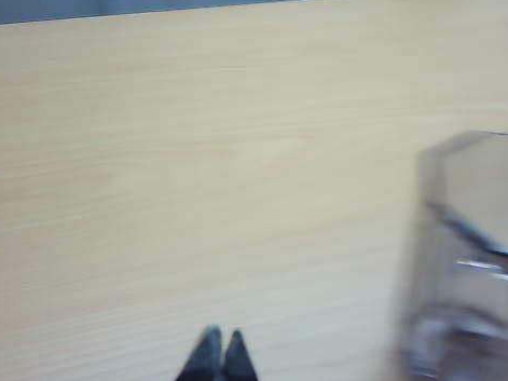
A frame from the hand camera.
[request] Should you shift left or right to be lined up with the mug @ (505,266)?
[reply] Right for the mug @ (505,266).
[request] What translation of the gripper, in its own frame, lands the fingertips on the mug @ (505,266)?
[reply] Shift 83 millimetres to the right, 29 millimetres down and 56 millimetres forward.
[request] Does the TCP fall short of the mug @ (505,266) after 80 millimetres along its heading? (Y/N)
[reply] N
